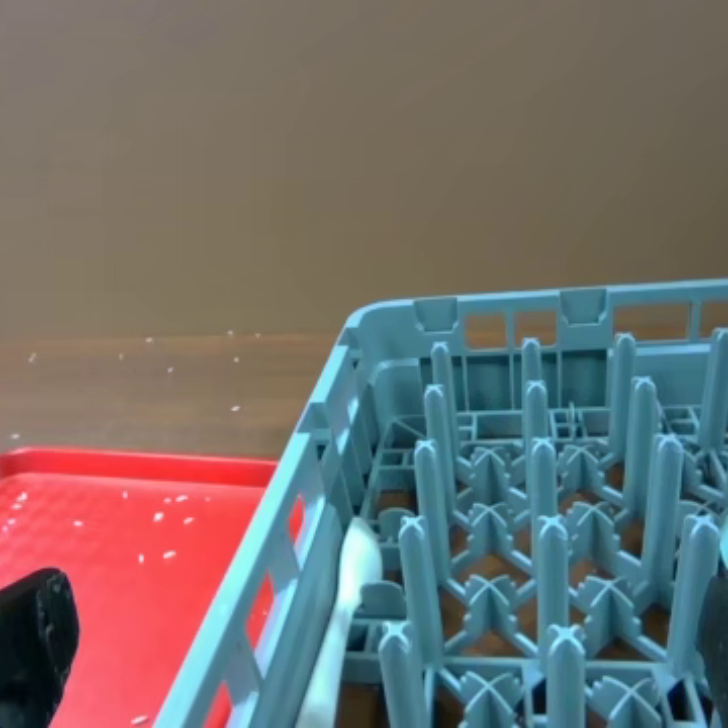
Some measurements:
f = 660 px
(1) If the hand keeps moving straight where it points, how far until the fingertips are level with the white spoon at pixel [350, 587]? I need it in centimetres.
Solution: 15.7 cm ahead.
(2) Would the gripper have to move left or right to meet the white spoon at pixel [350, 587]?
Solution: Left, no doubt.
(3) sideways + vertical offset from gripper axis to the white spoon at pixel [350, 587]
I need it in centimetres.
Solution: The gripper should go 1.8 cm left and 14.6 cm down.
